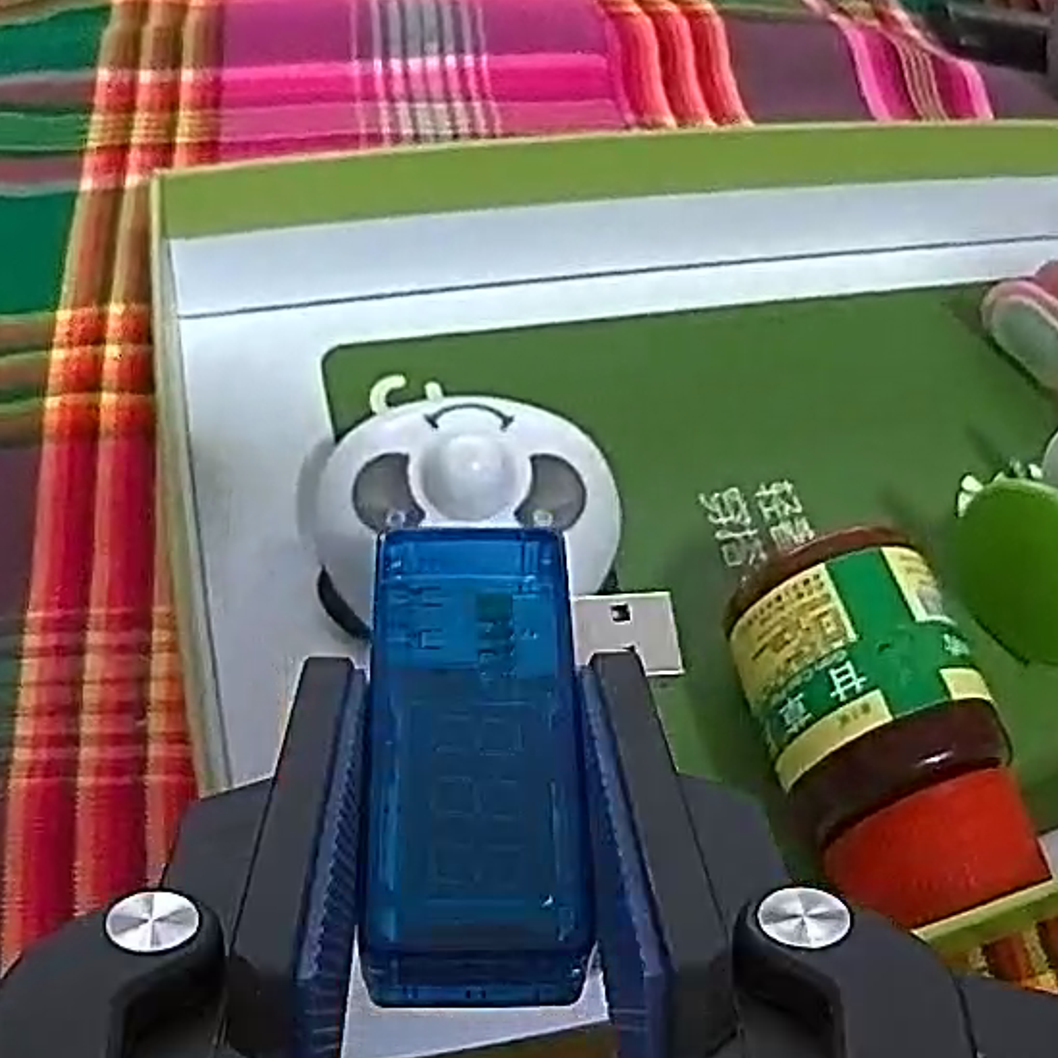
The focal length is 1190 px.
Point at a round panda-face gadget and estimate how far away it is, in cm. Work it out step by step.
Position in the image: (446, 461)
Opposite edges: (308, 530), (612, 476)
Apparent size = sqrt((612 - 308)^2 + (530 - 476)^2) = 309 px
Physical size ≈ 4.6 cm
Depth = focal length * physical size / apparent size = 1190 * 4.6 / 309 = 17.7 cm
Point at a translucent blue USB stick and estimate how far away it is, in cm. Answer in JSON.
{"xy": [478, 854], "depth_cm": 10.5}
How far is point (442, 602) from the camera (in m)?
0.12
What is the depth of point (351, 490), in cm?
17.3
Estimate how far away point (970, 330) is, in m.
0.23
